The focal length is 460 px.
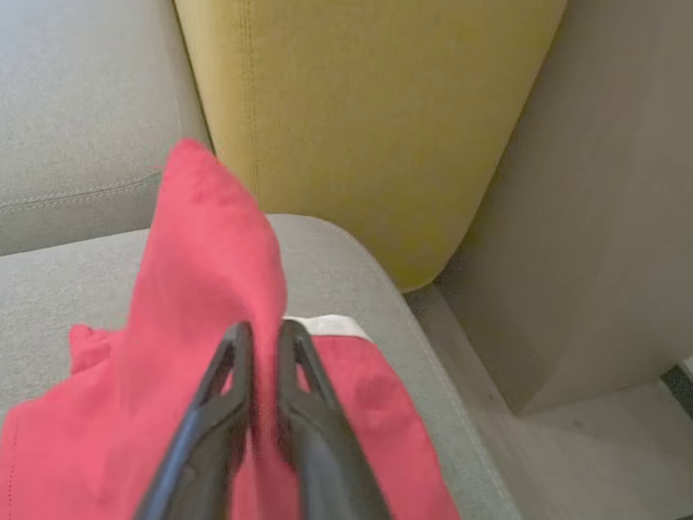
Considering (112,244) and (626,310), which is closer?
(112,244)

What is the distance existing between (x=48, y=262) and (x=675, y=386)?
848mm

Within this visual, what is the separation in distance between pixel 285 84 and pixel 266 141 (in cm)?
5.7

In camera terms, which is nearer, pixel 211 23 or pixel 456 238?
pixel 211 23

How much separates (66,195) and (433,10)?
0.364m

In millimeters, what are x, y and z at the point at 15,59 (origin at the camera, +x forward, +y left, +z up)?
(528, 416, 258)

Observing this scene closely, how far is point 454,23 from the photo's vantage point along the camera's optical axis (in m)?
0.390

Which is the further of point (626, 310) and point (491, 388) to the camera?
point (491, 388)

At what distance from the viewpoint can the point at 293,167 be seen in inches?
17.51

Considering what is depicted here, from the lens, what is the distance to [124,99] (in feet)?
1.673

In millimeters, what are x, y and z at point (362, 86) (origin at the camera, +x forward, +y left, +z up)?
(403, -12, 144)

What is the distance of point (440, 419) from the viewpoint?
26.3 cm

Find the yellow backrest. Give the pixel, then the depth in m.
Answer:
(370, 68), 0.392 m

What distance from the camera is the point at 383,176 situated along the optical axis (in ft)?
1.579

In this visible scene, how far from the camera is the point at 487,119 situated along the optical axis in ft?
1.555

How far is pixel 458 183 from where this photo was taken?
52.7 centimetres

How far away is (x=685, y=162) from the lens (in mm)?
383

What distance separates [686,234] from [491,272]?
0.805 ft
